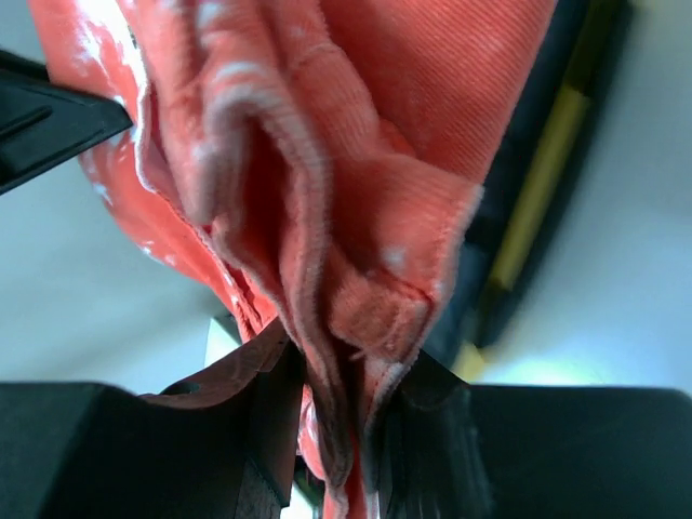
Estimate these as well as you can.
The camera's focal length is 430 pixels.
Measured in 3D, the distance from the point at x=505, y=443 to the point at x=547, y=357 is 339 millimetres.
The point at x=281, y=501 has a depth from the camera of 90 millimetres.
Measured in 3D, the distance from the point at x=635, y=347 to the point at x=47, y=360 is 725 millimetres.
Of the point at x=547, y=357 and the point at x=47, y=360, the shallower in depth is the point at x=547, y=357.
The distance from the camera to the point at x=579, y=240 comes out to 273 millimetres.
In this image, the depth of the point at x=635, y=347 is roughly 286 millimetres.
